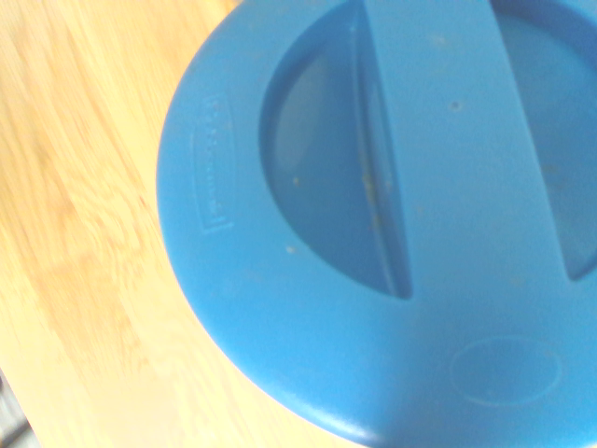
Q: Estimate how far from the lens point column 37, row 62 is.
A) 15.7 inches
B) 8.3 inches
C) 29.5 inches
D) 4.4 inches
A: A)
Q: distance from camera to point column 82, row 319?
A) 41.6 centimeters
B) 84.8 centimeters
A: A)
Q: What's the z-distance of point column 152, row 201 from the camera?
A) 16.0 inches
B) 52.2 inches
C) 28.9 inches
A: A)
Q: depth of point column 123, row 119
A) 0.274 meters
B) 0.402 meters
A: B)
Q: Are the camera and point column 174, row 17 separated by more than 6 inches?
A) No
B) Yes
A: B)
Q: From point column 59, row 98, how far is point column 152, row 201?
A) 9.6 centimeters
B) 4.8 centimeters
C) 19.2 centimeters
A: A)
